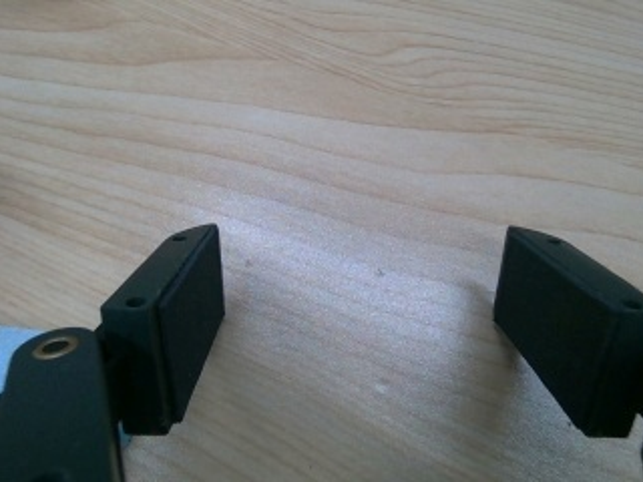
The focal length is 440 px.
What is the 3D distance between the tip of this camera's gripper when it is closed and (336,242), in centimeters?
0.8

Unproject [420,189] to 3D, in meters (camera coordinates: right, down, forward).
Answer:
(0.028, -0.014, 0.121)

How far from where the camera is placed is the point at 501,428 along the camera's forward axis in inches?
3.59

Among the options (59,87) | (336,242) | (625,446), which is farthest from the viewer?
(59,87)

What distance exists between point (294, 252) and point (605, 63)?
0.413ft

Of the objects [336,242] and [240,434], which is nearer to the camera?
[240,434]

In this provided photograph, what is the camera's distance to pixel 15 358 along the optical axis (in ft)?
0.19

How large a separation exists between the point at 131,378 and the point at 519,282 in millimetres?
69

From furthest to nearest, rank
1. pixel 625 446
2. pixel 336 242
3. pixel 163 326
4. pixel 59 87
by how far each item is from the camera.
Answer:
pixel 59 87 > pixel 336 242 > pixel 625 446 > pixel 163 326

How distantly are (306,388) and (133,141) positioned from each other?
8.8 centimetres

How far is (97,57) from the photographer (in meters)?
0.15

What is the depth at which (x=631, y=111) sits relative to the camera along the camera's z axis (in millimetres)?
135

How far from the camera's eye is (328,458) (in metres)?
0.09

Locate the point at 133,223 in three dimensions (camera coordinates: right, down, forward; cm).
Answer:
(-5.0, -0.5, 11.5)

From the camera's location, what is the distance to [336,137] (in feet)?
0.42

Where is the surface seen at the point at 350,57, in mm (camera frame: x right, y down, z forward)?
(10, -62, 147)

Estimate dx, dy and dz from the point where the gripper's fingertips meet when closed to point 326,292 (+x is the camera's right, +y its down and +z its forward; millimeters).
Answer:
(-8, 6, -6)

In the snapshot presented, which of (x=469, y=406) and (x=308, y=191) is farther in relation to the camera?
(x=308, y=191)

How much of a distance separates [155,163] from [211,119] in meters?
0.02

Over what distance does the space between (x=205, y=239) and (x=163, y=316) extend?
23mm

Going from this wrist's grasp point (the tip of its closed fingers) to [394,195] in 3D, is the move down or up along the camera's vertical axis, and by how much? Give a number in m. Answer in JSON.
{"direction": "up", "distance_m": 0.019}

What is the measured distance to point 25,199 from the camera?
0.392 ft

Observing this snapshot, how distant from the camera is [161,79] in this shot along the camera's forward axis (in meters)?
0.14

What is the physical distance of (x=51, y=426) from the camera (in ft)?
0.16

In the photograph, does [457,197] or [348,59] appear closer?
[457,197]

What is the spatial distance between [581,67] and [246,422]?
0.495ft

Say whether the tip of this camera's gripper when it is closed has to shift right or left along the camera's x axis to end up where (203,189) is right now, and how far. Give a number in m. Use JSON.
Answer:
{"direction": "left", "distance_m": 0.042}
